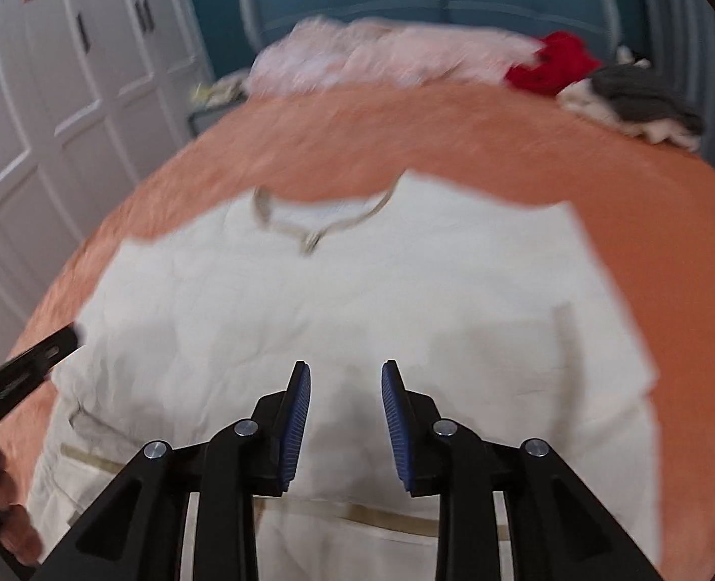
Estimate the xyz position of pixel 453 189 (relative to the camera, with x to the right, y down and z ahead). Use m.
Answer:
(0.105, -0.110, 0.315)

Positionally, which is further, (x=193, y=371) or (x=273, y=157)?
(x=273, y=157)

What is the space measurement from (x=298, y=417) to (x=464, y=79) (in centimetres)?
111.9

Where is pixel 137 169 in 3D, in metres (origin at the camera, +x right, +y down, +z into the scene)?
(-1.035, -0.576, 1.106)

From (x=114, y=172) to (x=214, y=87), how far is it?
2.535ft

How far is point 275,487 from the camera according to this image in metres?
0.062

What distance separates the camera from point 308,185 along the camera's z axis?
0.427 metres

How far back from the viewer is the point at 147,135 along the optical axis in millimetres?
1128

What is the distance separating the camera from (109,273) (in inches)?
12.11

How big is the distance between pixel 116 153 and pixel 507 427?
1576 mm

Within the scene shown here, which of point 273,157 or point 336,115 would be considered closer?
point 273,157

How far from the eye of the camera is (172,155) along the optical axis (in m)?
1.331

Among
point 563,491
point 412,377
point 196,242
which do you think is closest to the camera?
point 563,491

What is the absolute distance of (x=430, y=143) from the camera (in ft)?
1.571

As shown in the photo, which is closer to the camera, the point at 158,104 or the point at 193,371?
the point at 193,371

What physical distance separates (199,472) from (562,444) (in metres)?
0.182

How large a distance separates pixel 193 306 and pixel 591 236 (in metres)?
0.429

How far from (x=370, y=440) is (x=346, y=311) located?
0.101 meters

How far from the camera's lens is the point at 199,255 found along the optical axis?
0.309 m

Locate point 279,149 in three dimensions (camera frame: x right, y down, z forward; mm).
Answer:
(-154, -284, 561)

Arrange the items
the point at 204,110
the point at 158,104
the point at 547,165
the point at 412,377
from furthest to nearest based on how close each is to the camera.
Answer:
the point at 204,110, the point at 158,104, the point at 547,165, the point at 412,377

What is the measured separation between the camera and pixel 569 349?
0.168m

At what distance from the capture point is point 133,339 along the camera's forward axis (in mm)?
238
